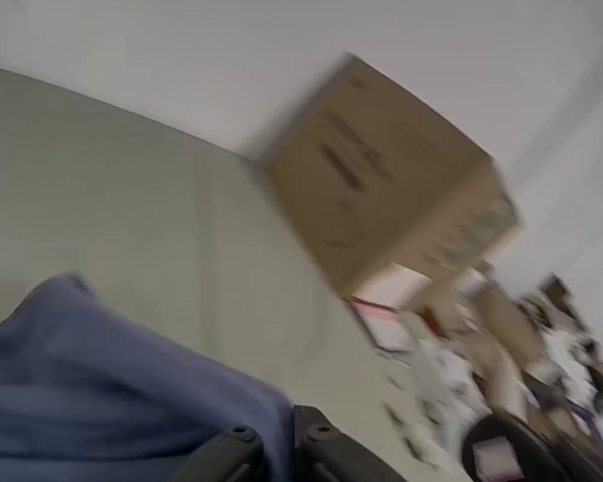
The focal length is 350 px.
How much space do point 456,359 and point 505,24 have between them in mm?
1315

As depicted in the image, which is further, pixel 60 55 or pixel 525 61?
pixel 525 61

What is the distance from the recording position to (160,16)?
2.318ft

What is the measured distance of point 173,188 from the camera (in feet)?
2.335

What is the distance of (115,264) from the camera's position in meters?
0.453

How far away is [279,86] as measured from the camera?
1.010m

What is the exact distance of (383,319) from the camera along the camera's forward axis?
3.014 feet

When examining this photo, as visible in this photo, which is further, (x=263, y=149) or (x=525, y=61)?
(x=525, y=61)

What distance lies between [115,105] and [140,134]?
0.457 feet

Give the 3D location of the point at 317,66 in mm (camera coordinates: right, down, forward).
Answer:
(53, -547, 1008)

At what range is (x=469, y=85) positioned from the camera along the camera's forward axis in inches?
50.32

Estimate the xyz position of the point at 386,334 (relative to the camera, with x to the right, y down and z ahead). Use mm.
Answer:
(222, 239, 858)

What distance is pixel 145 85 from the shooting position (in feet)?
2.686

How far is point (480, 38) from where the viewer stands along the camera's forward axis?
3.690ft

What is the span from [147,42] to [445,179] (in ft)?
2.616

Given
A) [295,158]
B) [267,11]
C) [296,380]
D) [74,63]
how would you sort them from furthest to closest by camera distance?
1. [295,158]
2. [267,11]
3. [74,63]
4. [296,380]

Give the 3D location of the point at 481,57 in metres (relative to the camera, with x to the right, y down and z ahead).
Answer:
(0.739, -0.761, 1.190)

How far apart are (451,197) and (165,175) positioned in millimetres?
632

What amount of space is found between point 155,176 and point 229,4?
50.1 cm

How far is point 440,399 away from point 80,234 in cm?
83.4

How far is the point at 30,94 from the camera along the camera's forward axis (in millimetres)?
596

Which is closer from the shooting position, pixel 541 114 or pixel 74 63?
pixel 74 63

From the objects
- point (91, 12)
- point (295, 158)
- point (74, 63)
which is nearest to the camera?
point (91, 12)
